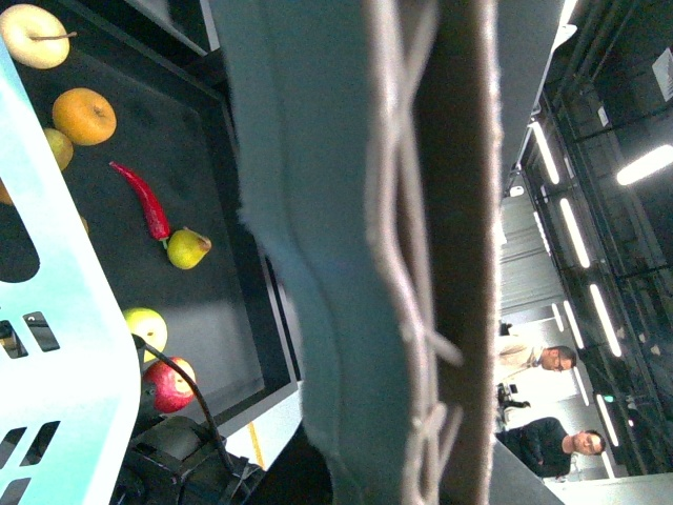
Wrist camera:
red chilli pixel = (155, 214)
